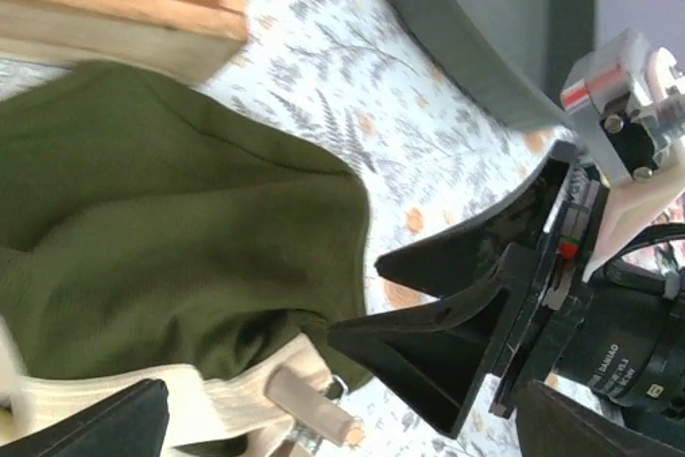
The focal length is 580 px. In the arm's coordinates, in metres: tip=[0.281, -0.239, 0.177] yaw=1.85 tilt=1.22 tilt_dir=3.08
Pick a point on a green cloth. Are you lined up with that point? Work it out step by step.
Green cloth: pixel (99, 206)
Going straight down, the gripper lands at: (101, 415)
Error right in the picture ≈ -0.017 m
Error up in the picture ≈ 0.092 m
Picture right, in the arm's axes = (cos(yaw), sin(yaw)) = (cos(1.85), sin(1.85)) = (-0.276, 0.961)
Picture up, in the arm's axes = (-sin(yaw), cos(yaw)) = (-0.961, -0.276)
Move = error right × picture right + error up × picture up = -0.017 × (-0.276, 0.961) + 0.092 × (-0.961, -0.276) = (-0.084, -0.042) m
Target = tip + move = (0.281, -0.239) + (-0.084, -0.042) = (0.197, -0.281) m
Length of the move = √((-0.084)² + (-0.042)²) = 0.094 m
Lined up (within 0.02 m)? 0.094 ≥ 0.02, so no
